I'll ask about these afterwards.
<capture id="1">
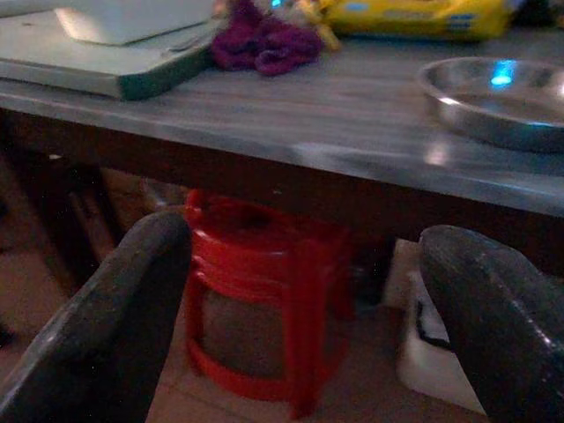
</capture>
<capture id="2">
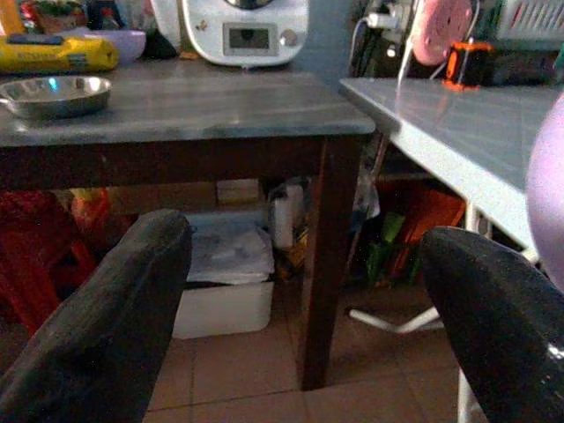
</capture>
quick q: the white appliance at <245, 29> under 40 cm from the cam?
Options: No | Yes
No
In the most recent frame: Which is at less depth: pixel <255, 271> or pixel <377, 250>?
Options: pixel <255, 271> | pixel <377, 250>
pixel <255, 271>
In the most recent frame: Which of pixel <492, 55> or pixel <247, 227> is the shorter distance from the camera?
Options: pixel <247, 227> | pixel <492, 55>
pixel <492, 55>
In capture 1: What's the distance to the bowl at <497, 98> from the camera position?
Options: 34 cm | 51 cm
34 cm
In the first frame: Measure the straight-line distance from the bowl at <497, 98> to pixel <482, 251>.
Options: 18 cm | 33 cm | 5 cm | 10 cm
33 cm
